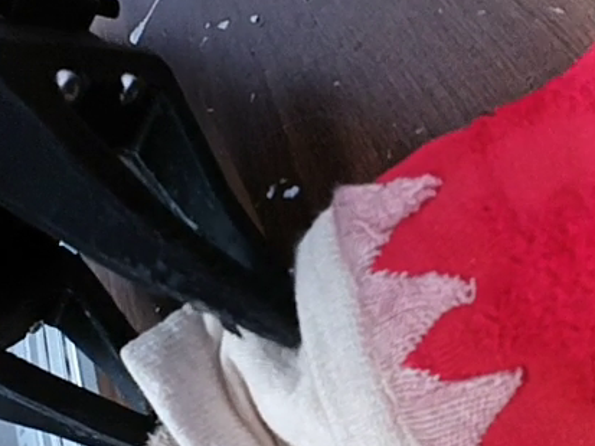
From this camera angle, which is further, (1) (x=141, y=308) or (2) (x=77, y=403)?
(1) (x=141, y=308)

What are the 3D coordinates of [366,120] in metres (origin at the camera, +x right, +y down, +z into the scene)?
(0.014, -0.021, 0.098)

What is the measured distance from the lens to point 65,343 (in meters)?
0.207

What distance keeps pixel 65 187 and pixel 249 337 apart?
1.80 inches

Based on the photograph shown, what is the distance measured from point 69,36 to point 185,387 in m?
0.083

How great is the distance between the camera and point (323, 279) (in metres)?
0.084

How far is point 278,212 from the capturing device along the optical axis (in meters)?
0.113

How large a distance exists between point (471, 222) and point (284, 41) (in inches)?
2.95

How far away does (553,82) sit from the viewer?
6.8cm

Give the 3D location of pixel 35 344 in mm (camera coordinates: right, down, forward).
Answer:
(-144, 65, 237)

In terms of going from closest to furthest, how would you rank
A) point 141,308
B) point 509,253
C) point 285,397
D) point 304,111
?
1. point 509,253
2. point 285,397
3. point 304,111
4. point 141,308

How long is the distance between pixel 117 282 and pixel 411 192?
12.1 cm

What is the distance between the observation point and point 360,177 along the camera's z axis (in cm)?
9.7

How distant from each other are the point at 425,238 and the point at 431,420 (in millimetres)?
27

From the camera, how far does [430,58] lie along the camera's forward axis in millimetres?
89

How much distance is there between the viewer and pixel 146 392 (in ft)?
0.310

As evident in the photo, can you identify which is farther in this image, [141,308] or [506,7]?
[141,308]

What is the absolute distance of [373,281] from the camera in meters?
0.077

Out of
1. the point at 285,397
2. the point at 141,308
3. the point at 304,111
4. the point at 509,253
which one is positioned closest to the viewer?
the point at 509,253

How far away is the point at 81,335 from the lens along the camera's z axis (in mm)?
128

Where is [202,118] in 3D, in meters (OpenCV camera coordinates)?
(-0.028, -0.031, 0.142)
